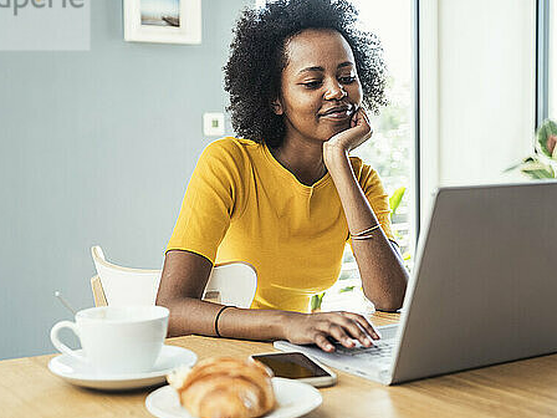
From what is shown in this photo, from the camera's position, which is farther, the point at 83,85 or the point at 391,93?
the point at 391,93

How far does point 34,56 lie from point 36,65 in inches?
1.2

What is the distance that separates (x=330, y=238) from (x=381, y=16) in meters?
2.09

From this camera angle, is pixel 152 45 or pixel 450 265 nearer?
pixel 450 265

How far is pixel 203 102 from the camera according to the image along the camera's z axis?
9.93 feet

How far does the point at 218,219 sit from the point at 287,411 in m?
0.83

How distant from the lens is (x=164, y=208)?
9.79 feet

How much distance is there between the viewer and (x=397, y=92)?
3.66 metres

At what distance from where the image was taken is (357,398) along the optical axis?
0.83 m

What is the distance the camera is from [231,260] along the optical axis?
168 cm

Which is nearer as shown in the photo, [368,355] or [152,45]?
[368,355]

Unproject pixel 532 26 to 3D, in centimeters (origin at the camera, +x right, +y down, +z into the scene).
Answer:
(109, -78, 336)

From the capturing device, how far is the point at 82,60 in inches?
110

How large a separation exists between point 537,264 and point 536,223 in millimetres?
61

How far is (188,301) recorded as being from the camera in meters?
1.31

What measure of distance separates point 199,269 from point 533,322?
64 cm

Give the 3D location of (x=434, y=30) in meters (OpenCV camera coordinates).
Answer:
(0.72, -0.82, 3.58)

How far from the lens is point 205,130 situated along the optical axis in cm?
303

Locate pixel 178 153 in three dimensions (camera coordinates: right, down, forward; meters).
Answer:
(-0.38, -0.21, 2.99)

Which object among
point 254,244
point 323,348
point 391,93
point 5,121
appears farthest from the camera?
point 391,93

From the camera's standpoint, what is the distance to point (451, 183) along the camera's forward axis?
354 centimetres

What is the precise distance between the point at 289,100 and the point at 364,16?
6.43 feet

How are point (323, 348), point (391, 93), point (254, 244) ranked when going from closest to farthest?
1. point (323, 348)
2. point (254, 244)
3. point (391, 93)
